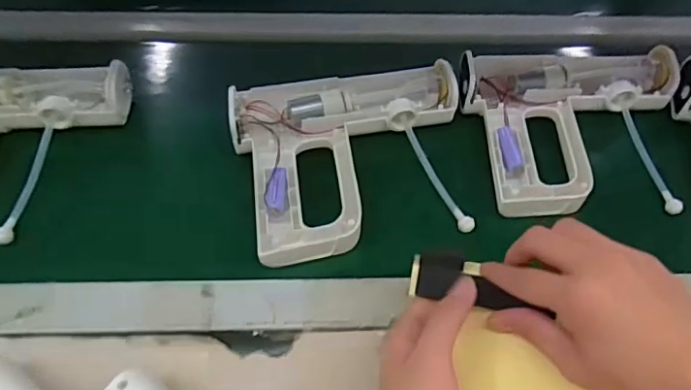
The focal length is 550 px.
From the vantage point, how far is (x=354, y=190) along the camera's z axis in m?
0.462

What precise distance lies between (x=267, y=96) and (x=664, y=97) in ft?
1.299

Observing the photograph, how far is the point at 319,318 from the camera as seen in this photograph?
1.397 feet

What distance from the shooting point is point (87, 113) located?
0.526 m

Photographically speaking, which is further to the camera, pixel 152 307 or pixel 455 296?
pixel 152 307

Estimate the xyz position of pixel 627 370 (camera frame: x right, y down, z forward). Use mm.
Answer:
(146, 91, 277)

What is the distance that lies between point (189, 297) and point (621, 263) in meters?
0.310

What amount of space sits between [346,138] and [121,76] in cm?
22.6

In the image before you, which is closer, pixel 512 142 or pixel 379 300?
pixel 379 300

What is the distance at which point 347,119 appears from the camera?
50.9 cm

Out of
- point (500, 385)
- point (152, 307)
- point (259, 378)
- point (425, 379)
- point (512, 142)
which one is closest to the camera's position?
point (425, 379)

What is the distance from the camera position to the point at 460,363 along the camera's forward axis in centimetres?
35.4

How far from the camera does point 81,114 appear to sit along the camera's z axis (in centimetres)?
52.4

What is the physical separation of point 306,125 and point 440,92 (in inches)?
5.34

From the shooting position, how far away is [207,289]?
0.435 metres

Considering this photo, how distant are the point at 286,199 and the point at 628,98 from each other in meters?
0.352

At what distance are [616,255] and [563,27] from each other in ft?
1.696

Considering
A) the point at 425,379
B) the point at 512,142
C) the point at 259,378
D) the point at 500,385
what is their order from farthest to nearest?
the point at 512,142
the point at 259,378
the point at 500,385
the point at 425,379

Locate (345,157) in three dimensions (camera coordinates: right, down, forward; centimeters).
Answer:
(0.0, -3.3, 48.8)

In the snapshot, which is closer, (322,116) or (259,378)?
(259,378)

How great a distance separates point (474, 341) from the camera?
35.5 cm

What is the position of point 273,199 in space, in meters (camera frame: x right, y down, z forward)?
(-0.059, 0.004, 0.457)

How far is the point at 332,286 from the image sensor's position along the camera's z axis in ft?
1.428
